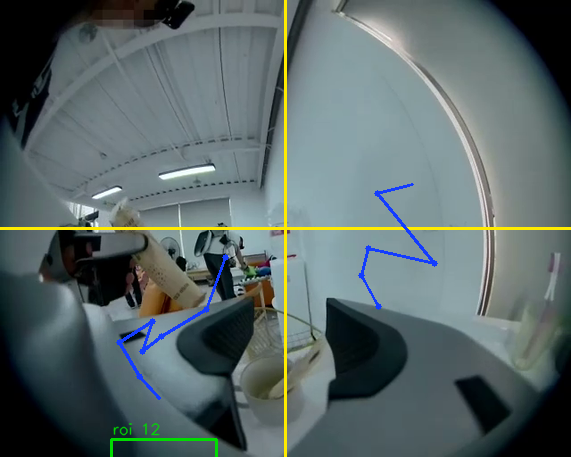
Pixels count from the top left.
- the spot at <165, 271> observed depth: 0.5 ft.
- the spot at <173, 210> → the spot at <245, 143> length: 11.3 ft.
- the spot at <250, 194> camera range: 14.1 ft.
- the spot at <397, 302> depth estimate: 1.1 ft.
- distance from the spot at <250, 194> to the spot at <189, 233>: 8.1 ft.
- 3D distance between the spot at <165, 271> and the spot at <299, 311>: 4.0 ft.
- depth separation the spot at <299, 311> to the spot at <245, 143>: 3.8 ft.
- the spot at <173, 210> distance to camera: 12.0 ft.
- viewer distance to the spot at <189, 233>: 12.7 ft.
